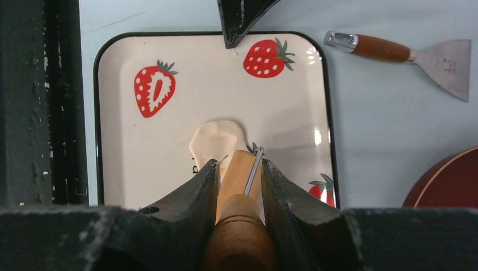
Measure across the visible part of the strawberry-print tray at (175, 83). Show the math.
Real size ≈ 26.6 cm
Edges: (95, 121), (330, 118)
Size in the image = sqrt((330 - 95)^2 + (121 - 118)^2) = 235 px
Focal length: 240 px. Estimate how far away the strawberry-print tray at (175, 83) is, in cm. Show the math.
Depth = focal length * real size / size in the image = 240 * 26.6 / 235 = 27.2 cm
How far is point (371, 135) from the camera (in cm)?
31.3
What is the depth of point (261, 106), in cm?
29.4
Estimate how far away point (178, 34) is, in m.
0.274
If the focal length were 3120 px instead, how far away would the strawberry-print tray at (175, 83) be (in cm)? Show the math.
Depth = focal length * real size / size in the image = 3120 * 26.6 / 235 = 353.2 cm
